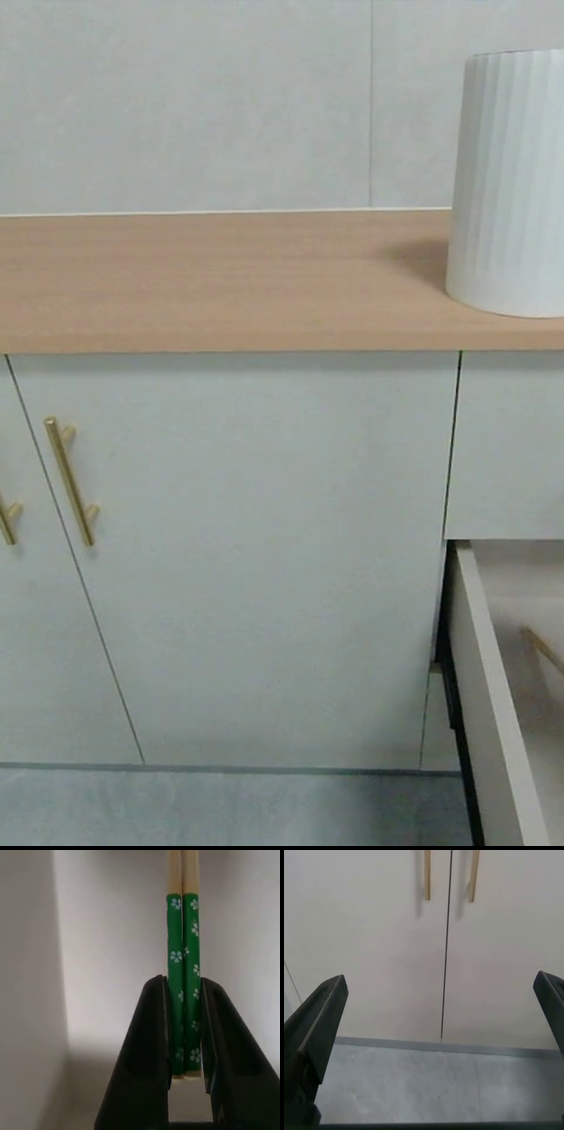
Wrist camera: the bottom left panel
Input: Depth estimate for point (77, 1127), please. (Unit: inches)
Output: 10.9 in.
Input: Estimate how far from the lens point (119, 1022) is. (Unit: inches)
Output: 10.7 in.
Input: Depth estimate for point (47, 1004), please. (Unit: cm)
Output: 23.9 cm.
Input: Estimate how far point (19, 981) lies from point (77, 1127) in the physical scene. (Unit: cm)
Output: 15.9 cm.
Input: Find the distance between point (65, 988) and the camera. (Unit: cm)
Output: 26.3 cm.
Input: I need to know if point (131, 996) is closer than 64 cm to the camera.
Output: Yes.
